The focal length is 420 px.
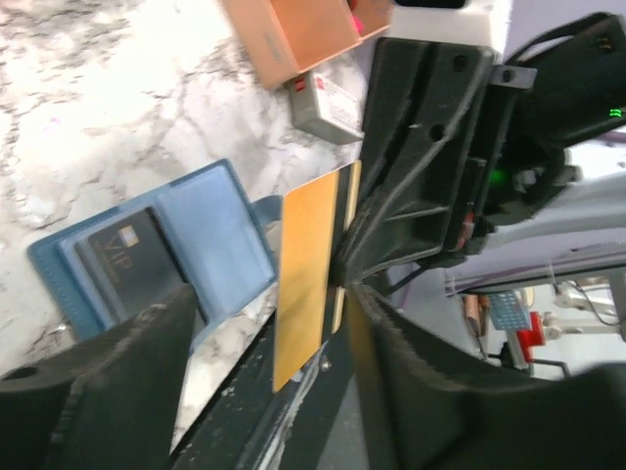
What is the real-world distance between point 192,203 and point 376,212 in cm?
14.6

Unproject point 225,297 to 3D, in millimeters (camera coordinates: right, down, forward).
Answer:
(-61, 43, 292)

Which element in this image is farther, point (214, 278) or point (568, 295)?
point (568, 295)

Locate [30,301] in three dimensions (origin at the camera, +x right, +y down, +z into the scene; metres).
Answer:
(-0.136, 0.032, 0.196)

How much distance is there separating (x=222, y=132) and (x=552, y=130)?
9.36 inches

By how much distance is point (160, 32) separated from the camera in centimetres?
31.3

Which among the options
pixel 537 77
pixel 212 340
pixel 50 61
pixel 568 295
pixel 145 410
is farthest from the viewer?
pixel 568 295

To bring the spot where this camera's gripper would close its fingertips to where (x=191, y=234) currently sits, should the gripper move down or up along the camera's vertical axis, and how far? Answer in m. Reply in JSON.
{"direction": "up", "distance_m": 0.021}

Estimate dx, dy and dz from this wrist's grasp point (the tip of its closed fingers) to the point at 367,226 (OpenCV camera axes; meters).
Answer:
(0.037, -0.024, 0.033)

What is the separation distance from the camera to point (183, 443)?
0.254m

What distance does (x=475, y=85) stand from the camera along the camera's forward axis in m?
0.194

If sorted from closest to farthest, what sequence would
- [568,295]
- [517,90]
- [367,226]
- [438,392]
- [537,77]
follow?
[438,392]
[367,226]
[517,90]
[537,77]
[568,295]

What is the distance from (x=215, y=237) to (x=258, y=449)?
0.521 feet

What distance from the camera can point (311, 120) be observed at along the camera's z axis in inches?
17.72

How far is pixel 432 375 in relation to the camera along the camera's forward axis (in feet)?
0.235

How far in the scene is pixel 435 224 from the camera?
0.224m

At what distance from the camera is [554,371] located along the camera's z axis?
2586mm

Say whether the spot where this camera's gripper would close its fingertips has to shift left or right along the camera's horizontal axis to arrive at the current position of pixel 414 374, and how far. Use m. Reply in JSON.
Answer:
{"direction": "right", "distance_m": 0.032}

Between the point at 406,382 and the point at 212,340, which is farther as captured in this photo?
the point at 212,340

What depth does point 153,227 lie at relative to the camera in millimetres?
254

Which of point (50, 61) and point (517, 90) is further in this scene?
point (50, 61)

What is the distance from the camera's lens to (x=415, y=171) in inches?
7.54

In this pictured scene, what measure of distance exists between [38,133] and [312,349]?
181 mm

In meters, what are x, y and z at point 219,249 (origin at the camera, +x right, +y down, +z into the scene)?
(-0.066, 0.010, 0.295)

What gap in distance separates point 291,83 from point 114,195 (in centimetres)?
26.9

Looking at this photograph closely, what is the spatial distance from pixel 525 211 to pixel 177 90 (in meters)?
0.278

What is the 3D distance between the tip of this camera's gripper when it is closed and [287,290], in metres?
0.005
